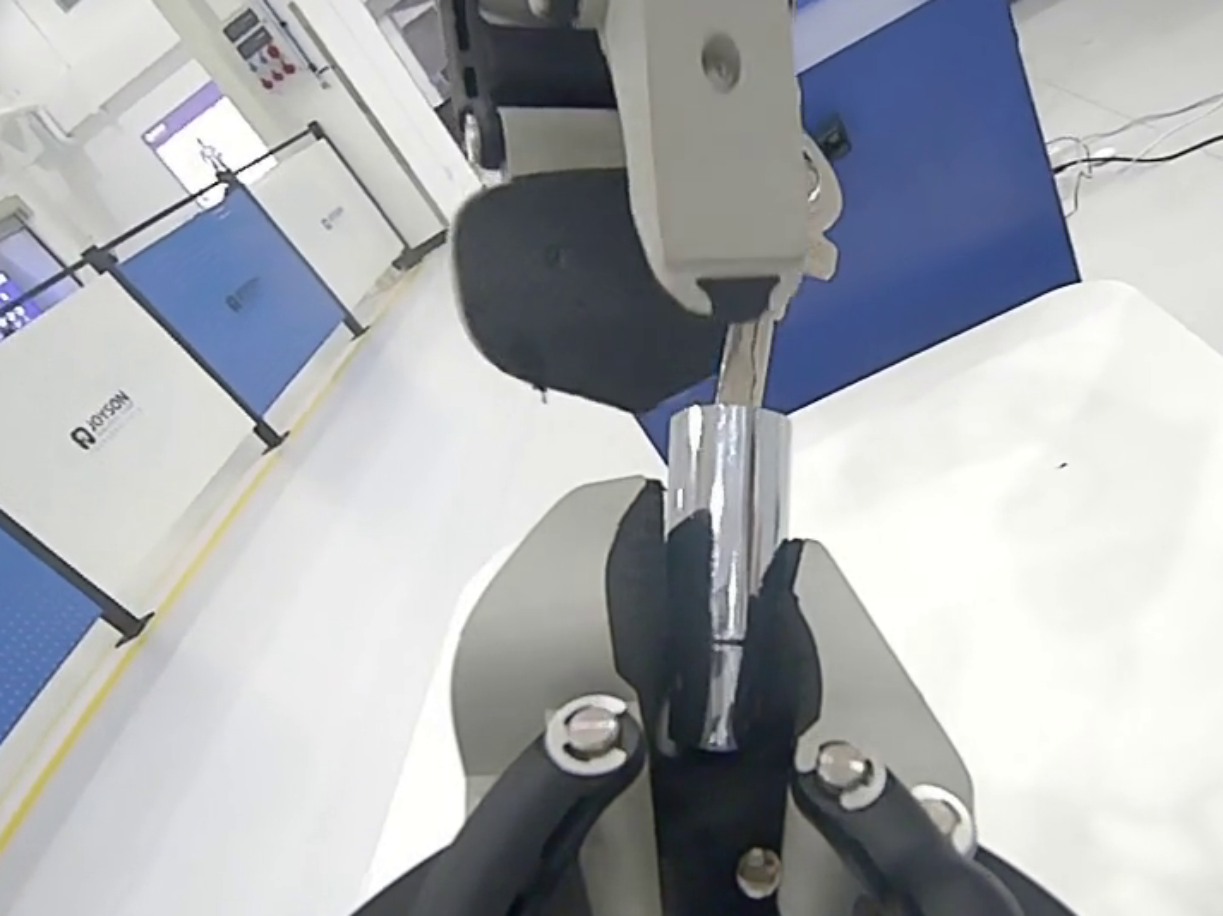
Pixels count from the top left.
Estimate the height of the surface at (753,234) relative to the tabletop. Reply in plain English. Its height is 28.8 cm.
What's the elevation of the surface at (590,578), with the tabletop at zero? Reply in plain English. Its height is 27.0 cm.
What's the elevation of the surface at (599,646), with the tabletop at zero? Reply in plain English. It's 26.7 cm up.
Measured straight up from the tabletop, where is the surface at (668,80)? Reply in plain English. It's 30.9 cm up.
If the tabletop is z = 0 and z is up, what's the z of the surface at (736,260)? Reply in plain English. Its height is 28.6 cm.
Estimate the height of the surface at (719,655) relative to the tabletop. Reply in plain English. Its height is 25.0 cm.
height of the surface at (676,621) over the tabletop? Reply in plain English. Its height is 25.5 cm.
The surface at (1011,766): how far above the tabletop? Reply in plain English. It's 0.0 cm up.
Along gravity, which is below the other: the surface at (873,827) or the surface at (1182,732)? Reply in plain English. The surface at (1182,732) is lower.
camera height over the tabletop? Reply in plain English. It's 32.1 cm up.
